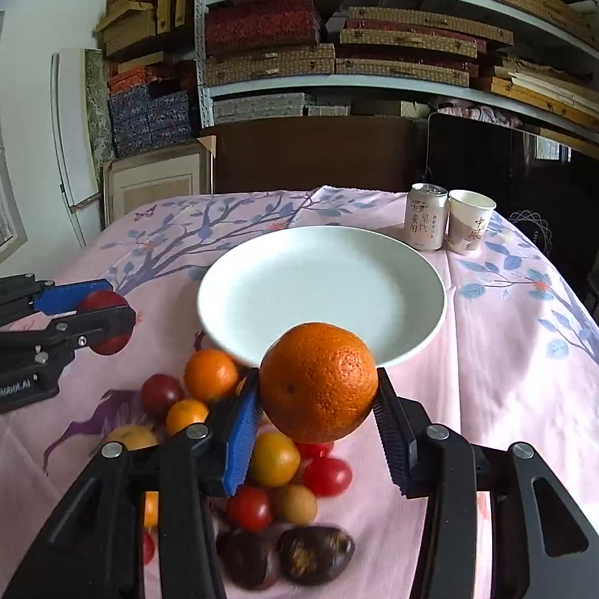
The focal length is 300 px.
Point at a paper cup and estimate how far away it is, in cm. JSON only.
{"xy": [471, 209], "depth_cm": 35.9}
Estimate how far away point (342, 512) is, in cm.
15.8
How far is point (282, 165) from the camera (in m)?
1.122
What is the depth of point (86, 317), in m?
0.121
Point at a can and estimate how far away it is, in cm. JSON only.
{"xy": [428, 201], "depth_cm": 37.7}
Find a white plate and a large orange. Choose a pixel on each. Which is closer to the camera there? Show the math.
White plate: at (361, 281), depth ≈ 35.1 cm
Large orange: at (318, 373), depth ≈ 9.6 cm
Compare the depths: 9.6 < 35.1
Answer: large orange
